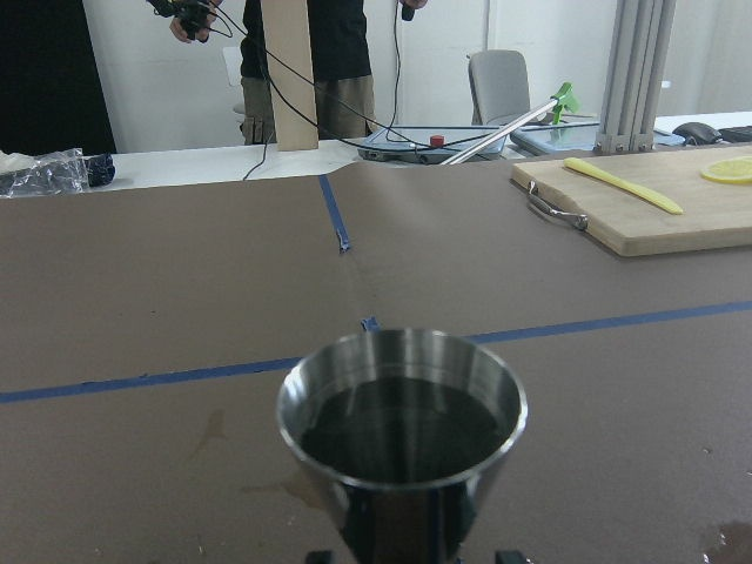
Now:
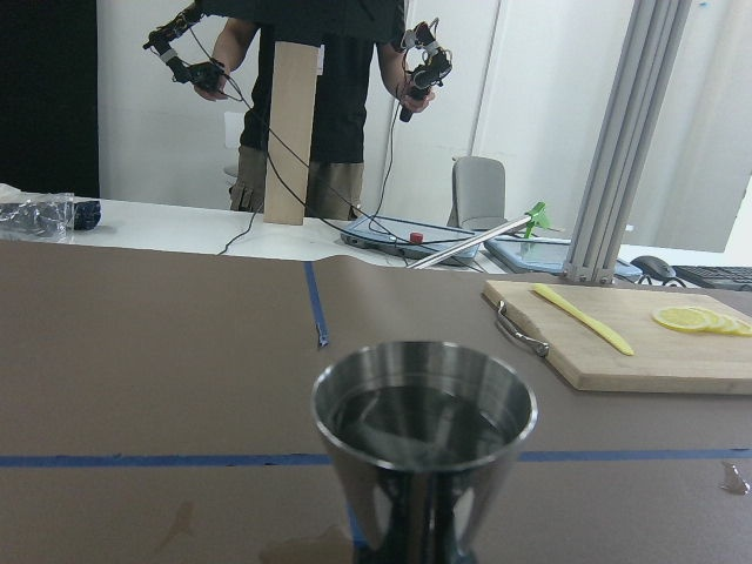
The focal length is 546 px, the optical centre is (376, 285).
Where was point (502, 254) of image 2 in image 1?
[531, 144]
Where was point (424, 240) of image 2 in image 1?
[446, 142]
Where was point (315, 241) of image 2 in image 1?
[333, 162]
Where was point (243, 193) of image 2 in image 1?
[254, 127]
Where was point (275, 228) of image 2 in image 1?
[291, 155]
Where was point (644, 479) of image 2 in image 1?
[706, 334]
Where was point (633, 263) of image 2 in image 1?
[675, 133]
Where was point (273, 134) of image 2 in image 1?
[270, 55]
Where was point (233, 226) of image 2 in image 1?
[247, 160]
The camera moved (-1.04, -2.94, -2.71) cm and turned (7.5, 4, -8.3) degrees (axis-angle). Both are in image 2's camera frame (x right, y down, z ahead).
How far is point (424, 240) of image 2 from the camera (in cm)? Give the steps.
In image 1: (446, 142)
Lens distortion: small
Without the rotation = (446, 142) rotated by (-7.5, -4, 8.3) degrees = (421, 225)
Parallax in y = 225 - 240 = -15 px
Pixels from centre = 225 - 285 = -60 px
Depth = (focal length · move down - pixels from centre · move ahead) / parallax = (546 · (-2.94) - (-60) · (-2.71)) / (-15) = (-1605.24 - 162.6) / (-15) = -1767.84 / (-15) = 117.9 cm
